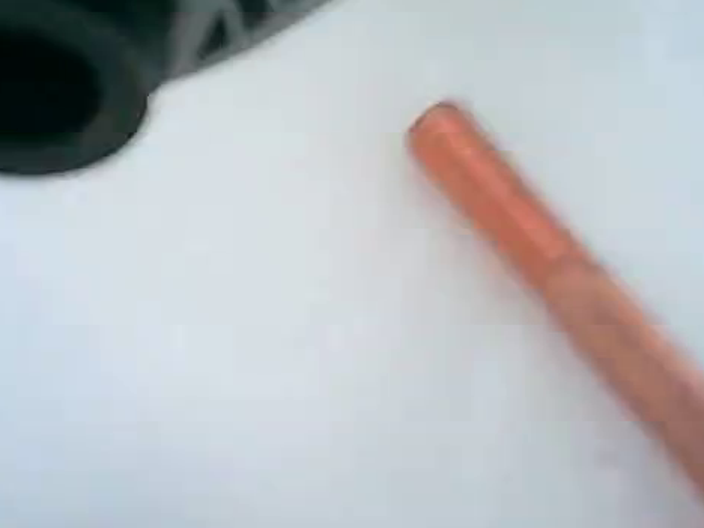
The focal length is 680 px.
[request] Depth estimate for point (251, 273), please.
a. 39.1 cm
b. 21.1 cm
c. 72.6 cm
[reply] b
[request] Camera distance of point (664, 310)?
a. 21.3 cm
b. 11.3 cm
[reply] a
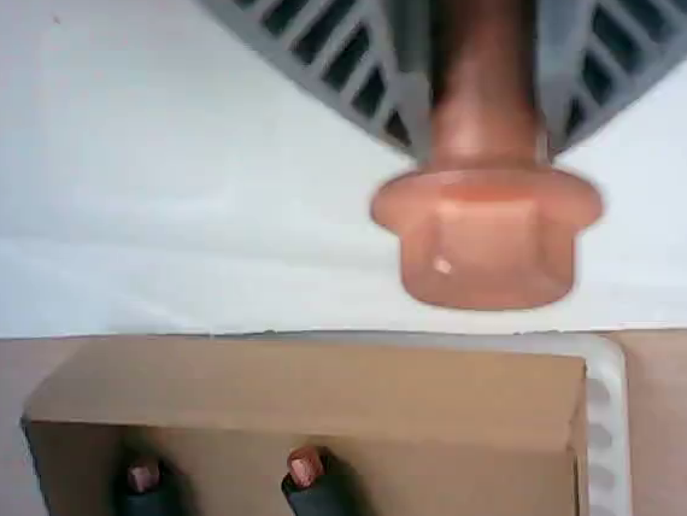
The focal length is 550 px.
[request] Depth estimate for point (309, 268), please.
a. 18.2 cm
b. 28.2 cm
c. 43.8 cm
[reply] b
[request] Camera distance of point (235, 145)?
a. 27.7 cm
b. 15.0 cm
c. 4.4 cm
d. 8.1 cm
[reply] a
